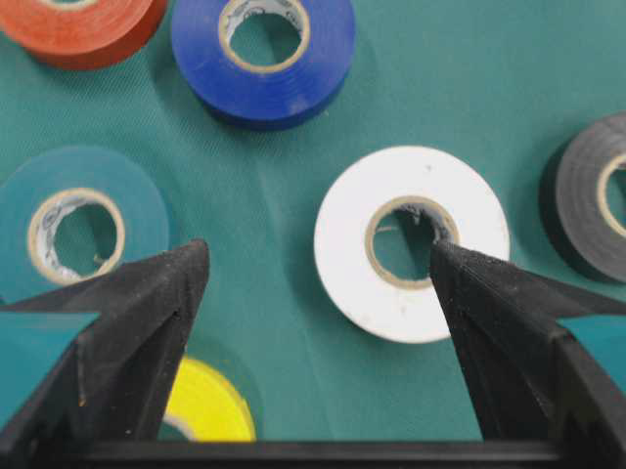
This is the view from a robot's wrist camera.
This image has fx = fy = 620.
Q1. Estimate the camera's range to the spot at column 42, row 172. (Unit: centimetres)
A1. 24.2 centimetres.

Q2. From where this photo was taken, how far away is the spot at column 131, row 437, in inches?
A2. 4.8 inches.

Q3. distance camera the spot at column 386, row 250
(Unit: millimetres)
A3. 259 millimetres.

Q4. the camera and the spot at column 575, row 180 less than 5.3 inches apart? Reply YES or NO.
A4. NO.

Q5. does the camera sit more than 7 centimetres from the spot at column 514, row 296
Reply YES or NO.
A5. YES.

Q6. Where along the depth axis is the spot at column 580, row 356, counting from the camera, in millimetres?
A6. 91 millimetres.

